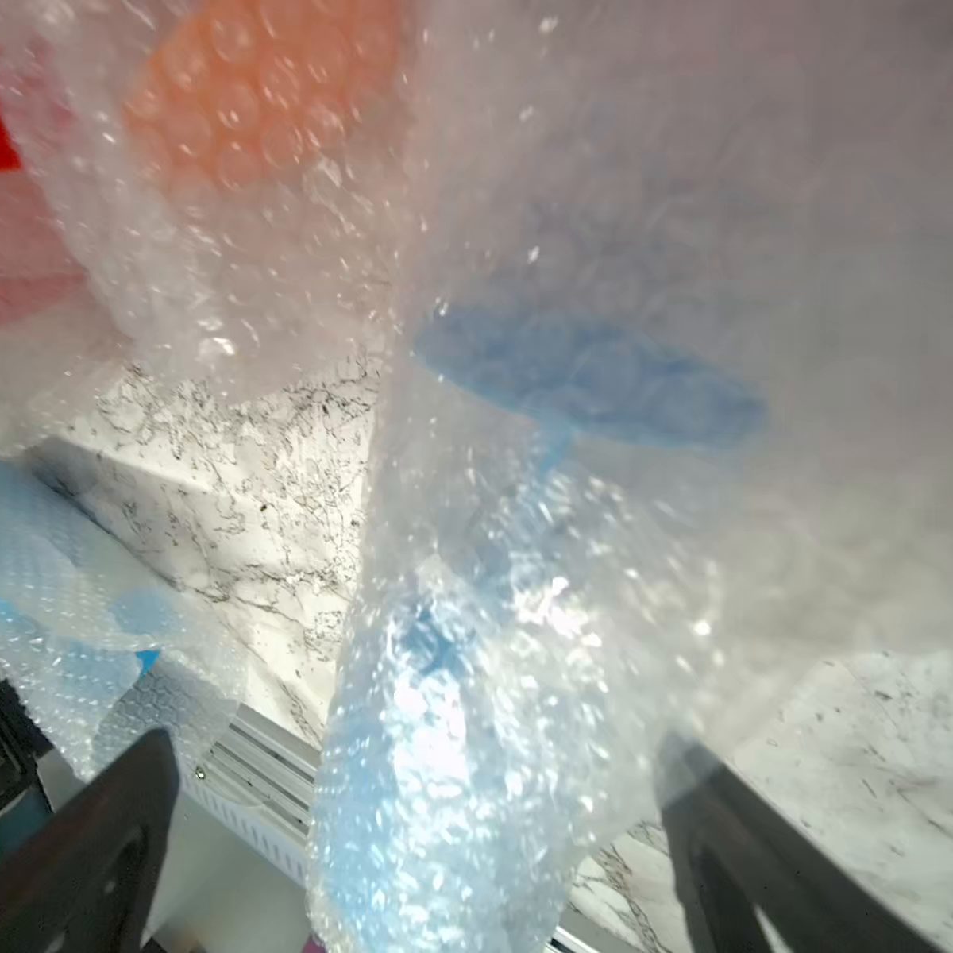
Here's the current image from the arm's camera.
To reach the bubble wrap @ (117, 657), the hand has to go left.
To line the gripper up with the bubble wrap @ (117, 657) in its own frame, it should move 145 mm to the left and 104 mm down.
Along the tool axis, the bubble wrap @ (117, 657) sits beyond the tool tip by 125 mm.
